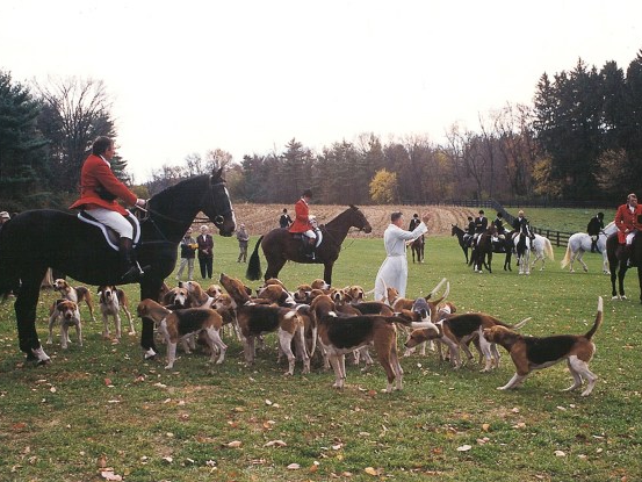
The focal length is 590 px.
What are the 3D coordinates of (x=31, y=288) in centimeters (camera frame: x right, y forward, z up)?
(-425, 870, -70)

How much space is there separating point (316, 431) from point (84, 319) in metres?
8.53

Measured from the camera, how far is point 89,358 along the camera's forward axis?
913cm

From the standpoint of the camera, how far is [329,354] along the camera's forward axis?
25.0ft

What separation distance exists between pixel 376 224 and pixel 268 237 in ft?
136

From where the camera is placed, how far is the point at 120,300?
1167 centimetres

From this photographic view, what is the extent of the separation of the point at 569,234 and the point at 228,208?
3818 centimetres

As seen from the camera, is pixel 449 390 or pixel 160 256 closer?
pixel 449 390

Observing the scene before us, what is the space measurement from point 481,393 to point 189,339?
16.4 feet

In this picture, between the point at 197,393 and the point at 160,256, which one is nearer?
the point at 197,393

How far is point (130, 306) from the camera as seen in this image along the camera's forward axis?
590 inches

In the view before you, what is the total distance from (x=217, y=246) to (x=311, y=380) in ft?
121

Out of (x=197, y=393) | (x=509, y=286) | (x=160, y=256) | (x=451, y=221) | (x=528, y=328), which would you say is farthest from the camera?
(x=451, y=221)

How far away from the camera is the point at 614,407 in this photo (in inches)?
261

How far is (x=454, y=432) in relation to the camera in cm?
586

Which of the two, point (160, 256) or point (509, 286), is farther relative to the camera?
point (509, 286)

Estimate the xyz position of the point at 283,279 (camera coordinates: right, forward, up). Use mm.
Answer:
(-1363, 21547, -1409)

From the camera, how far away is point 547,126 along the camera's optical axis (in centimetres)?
7394

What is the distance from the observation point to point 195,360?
910 cm

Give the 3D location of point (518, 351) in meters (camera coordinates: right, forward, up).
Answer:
(2.49, 7.33, -1.39)

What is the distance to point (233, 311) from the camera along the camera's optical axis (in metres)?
9.71

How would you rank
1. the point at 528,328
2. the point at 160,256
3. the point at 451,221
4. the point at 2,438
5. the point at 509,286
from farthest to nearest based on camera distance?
the point at 451,221, the point at 509,286, the point at 528,328, the point at 160,256, the point at 2,438

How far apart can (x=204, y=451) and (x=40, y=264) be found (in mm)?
4713
